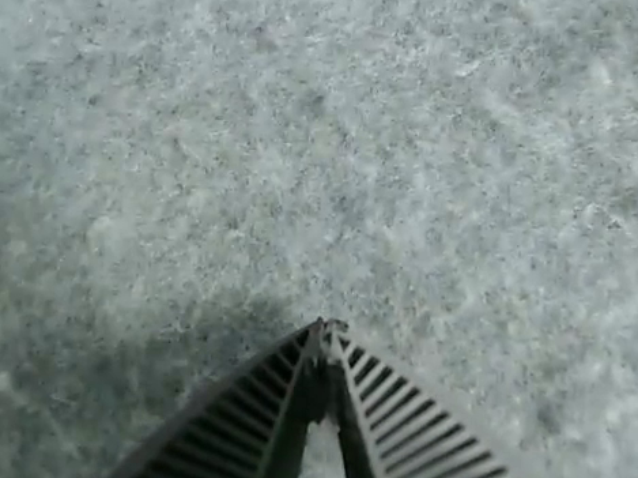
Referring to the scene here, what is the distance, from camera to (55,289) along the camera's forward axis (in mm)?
163

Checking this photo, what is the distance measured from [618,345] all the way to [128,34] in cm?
15.5

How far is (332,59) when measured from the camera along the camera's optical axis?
169 mm

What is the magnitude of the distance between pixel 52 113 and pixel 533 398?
148mm

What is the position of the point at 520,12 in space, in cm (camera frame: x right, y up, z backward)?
(5.5, 6.1, -16.5)

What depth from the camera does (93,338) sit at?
15.8 centimetres

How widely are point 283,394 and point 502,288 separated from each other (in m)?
0.064

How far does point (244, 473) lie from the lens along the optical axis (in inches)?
3.50

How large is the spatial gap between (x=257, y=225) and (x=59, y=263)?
53mm

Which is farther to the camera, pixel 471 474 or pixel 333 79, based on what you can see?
pixel 333 79

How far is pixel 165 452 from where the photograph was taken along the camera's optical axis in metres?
0.092

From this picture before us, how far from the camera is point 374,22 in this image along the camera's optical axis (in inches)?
6.70

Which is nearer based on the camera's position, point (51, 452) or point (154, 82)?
point (51, 452)

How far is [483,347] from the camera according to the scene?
14.3 cm

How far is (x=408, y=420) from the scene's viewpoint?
0.098 metres

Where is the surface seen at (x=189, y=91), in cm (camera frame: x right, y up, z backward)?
(-3.5, 4.0, -17.3)

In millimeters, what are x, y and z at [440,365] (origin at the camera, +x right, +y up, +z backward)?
(29, -30, -143)

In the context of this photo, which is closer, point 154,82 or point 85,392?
point 85,392

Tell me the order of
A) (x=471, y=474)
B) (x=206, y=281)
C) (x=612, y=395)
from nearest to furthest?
(x=471, y=474)
(x=612, y=395)
(x=206, y=281)

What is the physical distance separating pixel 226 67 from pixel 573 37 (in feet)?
0.309

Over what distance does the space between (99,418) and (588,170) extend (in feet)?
0.443

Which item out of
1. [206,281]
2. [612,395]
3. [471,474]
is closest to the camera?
[471,474]

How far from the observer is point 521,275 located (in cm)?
14.6
